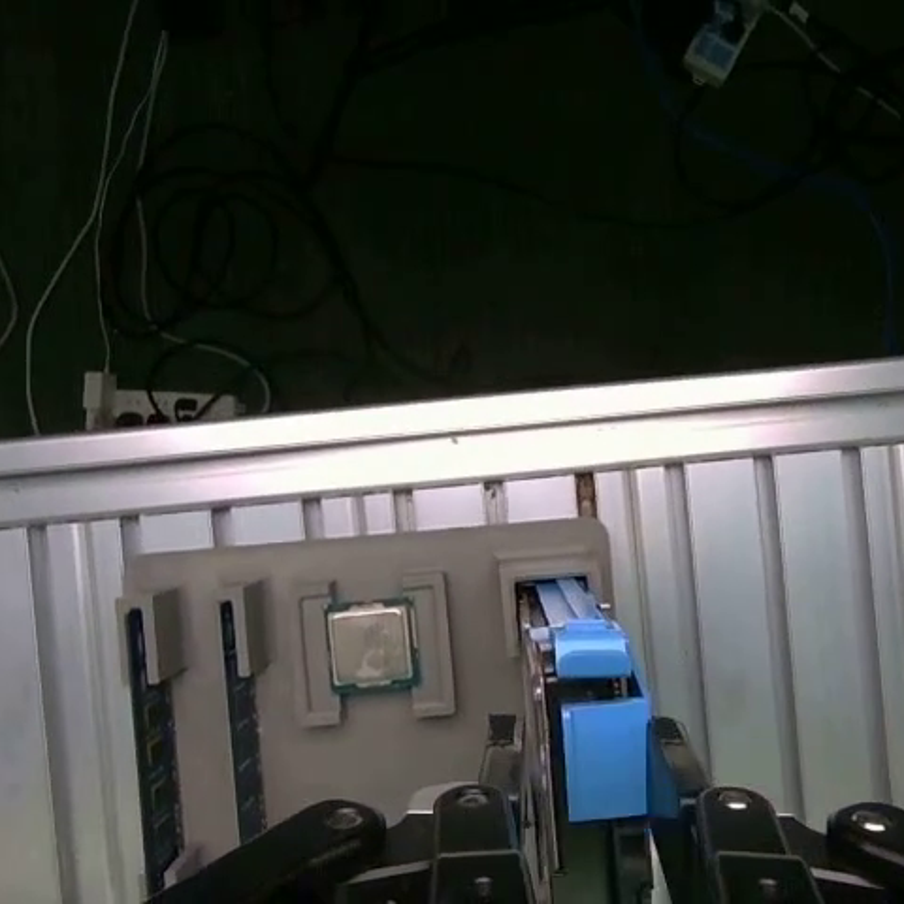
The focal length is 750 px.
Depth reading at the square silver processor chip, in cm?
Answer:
30.5
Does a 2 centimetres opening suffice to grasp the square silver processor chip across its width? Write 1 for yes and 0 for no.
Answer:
0
